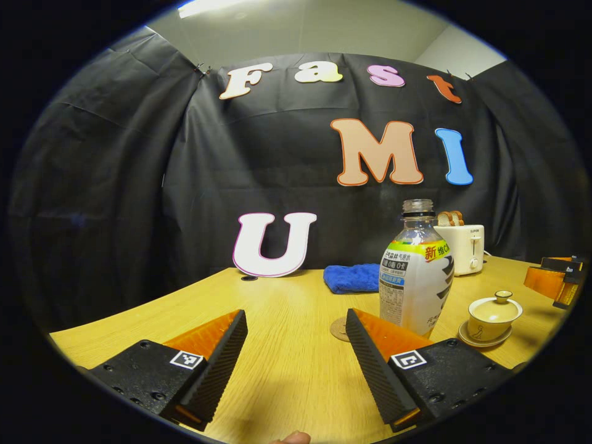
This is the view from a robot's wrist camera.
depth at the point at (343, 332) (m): 0.235
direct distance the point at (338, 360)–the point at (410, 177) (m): 0.733
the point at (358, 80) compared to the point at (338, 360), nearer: point at (338, 360)
